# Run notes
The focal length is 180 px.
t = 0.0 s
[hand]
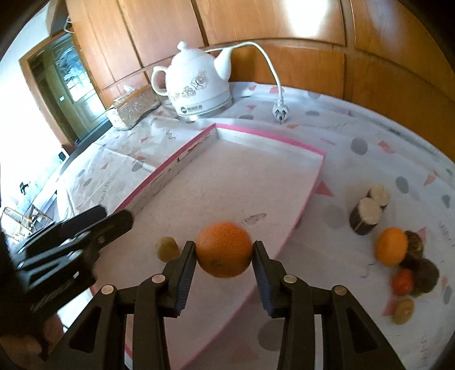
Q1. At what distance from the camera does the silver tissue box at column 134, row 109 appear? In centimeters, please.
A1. 46.7

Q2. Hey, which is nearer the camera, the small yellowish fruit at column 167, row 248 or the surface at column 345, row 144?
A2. small yellowish fruit at column 167, row 248

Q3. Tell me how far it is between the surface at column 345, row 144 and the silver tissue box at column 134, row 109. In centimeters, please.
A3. 58.2

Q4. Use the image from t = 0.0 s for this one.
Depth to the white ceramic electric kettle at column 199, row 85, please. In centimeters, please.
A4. 31.3

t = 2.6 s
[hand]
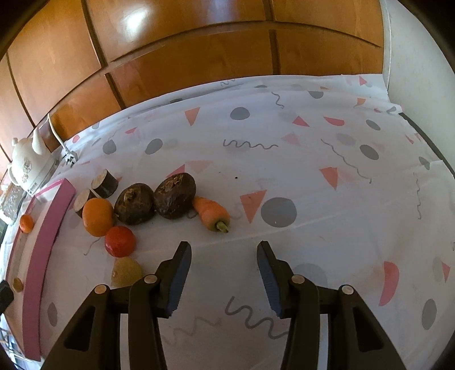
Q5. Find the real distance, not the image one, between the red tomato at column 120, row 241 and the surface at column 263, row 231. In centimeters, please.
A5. 11.7

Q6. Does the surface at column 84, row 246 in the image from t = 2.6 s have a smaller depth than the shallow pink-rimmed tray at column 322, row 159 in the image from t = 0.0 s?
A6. Yes

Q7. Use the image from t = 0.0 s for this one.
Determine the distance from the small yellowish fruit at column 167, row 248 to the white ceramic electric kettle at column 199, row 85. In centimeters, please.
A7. 32.3

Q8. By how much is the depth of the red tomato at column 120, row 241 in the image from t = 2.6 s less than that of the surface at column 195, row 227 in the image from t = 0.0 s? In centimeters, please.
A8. 6.7

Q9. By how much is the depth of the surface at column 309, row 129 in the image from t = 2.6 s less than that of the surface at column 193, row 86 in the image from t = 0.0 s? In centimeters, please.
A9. 10.8

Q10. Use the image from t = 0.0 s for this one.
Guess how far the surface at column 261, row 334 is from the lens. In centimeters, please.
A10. 11.3

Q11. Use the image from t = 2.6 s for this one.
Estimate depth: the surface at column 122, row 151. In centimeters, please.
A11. 25.2

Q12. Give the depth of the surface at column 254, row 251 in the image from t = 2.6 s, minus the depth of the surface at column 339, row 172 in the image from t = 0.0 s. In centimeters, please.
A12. -7.9

